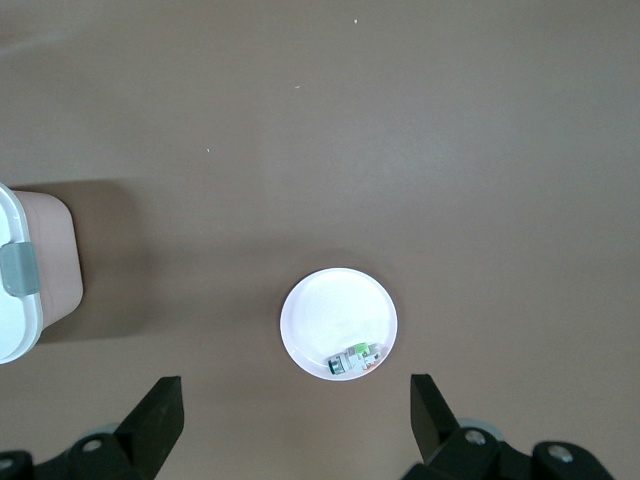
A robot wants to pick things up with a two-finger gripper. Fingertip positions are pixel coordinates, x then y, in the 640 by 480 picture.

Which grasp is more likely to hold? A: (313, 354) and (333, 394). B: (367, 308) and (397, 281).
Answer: B

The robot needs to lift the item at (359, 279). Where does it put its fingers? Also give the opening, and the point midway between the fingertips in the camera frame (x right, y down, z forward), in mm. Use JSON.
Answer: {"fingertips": [[275, 326], [300, 324]], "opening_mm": 41, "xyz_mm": [-55, 135, 624]}

